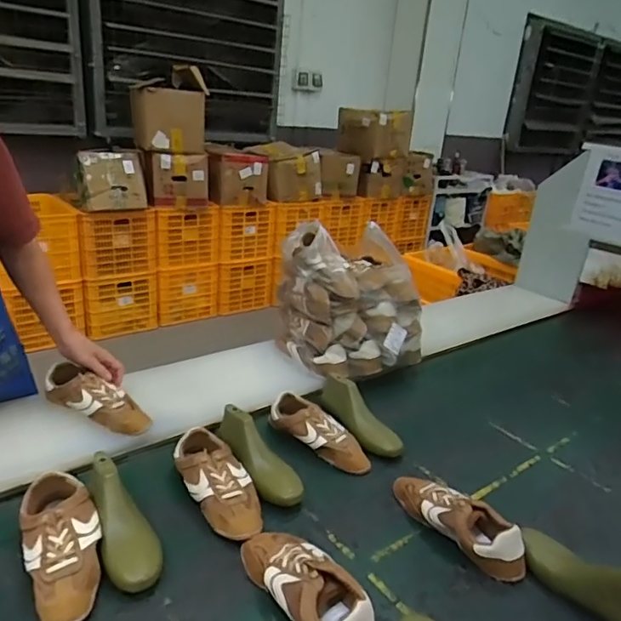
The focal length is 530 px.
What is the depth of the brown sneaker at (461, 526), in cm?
90.2
